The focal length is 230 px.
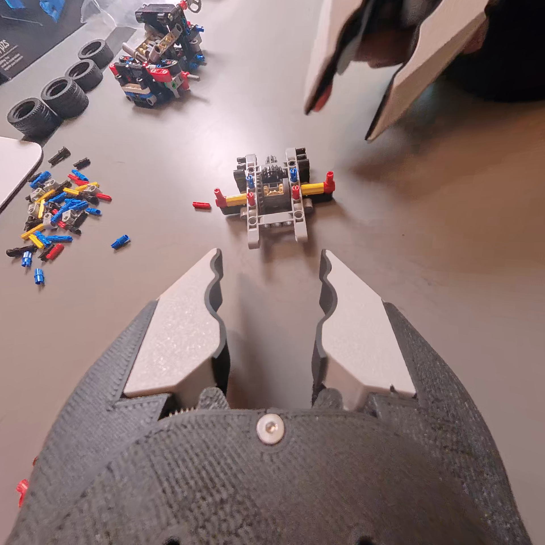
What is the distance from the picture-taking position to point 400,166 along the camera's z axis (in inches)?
6.95

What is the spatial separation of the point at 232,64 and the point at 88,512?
1.185 ft

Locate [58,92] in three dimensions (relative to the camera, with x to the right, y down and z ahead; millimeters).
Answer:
(-264, -223, 283)

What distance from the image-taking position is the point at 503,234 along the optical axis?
0.476ft

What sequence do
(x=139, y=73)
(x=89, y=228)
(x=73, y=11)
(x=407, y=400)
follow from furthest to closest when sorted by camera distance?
1. (x=73, y=11)
2. (x=139, y=73)
3. (x=89, y=228)
4. (x=407, y=400)

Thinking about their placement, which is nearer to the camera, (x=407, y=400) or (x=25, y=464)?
(x=407, y=400)

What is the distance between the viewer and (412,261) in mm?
150

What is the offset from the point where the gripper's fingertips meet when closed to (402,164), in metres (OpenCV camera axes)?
(0.100, -0.069, 0.024)

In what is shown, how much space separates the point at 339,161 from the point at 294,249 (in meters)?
0.088

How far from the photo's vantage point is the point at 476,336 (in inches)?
5.05

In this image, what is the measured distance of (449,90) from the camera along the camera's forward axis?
0.195 metres

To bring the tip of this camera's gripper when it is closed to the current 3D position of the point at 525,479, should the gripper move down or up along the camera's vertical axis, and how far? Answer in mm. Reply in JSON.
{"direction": "down", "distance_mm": 109}

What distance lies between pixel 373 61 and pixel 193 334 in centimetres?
23.0

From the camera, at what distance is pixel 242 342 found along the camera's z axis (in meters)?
0.150

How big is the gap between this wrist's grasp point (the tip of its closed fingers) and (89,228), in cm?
18.1

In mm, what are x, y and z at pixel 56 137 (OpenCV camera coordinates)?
(-259, -162, 274)

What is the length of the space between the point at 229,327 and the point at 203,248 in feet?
0.224

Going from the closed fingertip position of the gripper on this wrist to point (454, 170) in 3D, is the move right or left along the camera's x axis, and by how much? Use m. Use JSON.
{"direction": "right", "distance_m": 0.133}

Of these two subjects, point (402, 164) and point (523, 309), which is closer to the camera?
point (523, 309)

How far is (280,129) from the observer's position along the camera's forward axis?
0.214 meters

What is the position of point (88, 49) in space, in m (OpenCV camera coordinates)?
(-0.257, -0.311, 0.319)

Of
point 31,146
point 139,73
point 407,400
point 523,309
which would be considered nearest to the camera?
point 407,400

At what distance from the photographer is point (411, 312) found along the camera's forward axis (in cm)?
13.9

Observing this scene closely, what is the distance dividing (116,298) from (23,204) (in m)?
0.177

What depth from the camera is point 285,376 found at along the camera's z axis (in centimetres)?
13.9

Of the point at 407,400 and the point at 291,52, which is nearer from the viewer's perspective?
the point at 407,400

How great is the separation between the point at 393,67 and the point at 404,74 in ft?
0.490
